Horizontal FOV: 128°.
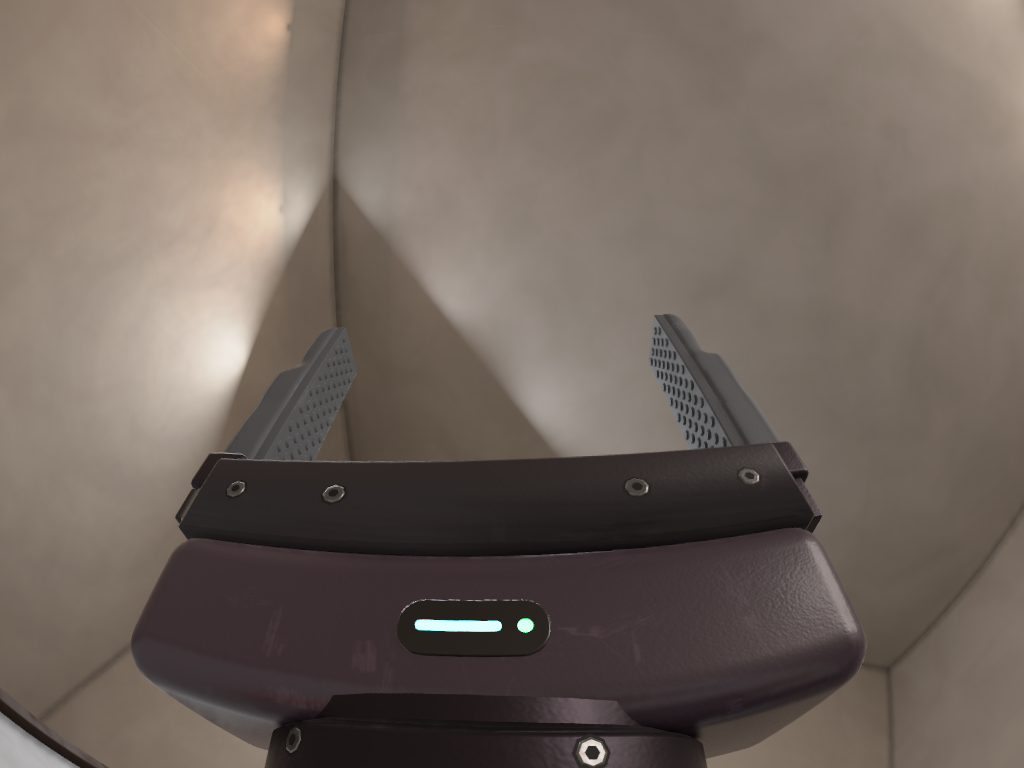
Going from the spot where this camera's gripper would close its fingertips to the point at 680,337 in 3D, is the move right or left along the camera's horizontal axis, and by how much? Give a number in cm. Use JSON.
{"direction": "right", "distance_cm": 5.9}

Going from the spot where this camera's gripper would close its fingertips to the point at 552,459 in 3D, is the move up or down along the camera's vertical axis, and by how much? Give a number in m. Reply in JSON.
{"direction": "down", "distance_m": 0.028}

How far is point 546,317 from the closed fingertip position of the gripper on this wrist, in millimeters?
1523

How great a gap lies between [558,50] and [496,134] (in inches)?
14.94

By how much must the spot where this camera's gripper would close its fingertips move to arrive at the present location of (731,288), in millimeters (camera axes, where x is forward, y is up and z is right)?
(1155, 289, 702)

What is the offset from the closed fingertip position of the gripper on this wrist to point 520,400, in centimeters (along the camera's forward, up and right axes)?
(169.8, -8.2, 3.9)

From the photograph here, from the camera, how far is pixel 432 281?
183.2cm

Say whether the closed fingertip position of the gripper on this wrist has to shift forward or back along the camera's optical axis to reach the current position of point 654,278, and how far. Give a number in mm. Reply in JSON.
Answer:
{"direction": "forward", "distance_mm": 1262}

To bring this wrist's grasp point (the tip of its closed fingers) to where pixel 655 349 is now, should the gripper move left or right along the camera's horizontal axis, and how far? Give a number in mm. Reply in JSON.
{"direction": "right", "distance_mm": 55}

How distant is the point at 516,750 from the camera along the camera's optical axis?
3.2 centimetres

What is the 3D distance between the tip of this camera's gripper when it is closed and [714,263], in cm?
136.8

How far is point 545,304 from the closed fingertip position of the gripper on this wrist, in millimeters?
1512

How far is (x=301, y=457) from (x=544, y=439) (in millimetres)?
1786

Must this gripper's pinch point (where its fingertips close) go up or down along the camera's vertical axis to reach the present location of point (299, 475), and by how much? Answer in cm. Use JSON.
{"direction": "down", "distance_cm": 3.1}

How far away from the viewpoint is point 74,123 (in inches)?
29.95

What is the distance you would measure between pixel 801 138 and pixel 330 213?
6.335 ft

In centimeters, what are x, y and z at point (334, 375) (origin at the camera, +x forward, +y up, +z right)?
(14.5, 0.3, -5.9)

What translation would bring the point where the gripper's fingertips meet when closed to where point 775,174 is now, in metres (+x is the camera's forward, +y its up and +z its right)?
(0.950, 0.613, 0.794)

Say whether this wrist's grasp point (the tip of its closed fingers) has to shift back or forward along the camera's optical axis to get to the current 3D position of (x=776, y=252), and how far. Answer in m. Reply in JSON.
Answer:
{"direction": "forward", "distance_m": 1.042}

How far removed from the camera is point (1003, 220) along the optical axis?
75.6cm
